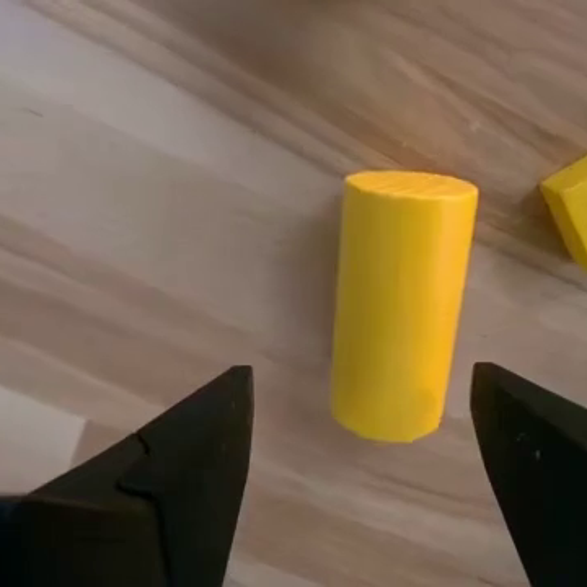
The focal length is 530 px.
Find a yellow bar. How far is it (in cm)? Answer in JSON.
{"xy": [408, 214], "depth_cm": 10.6}
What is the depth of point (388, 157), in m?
0.132
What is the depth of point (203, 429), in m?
0.076
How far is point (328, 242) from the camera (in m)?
0.140
